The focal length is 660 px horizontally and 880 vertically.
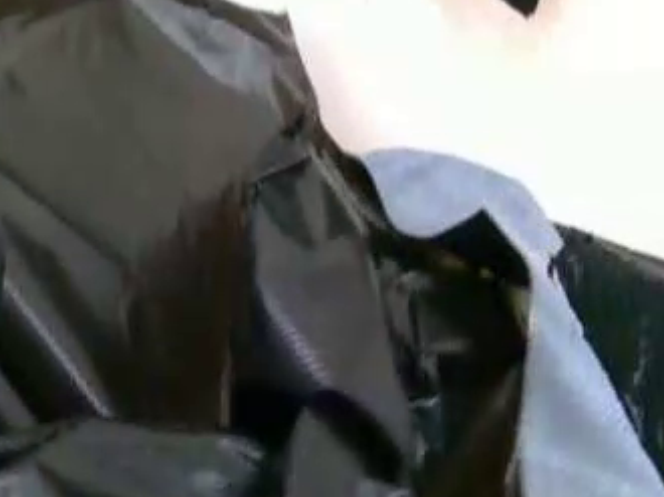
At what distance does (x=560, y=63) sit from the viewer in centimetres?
55.0

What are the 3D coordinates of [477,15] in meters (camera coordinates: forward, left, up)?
(0.545, -0.112, 0.139)

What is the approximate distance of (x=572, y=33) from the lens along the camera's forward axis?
538mm

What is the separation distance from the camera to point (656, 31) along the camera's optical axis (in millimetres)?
522

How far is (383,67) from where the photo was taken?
0.581 m

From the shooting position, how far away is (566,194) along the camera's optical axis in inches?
23.75

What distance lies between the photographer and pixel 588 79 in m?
0.550

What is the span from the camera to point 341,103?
1.990 feet

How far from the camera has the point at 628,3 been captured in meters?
0.518

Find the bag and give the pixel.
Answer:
[155,270]

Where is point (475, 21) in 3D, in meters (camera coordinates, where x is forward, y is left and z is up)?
(0.548, -0.111, 0.136)
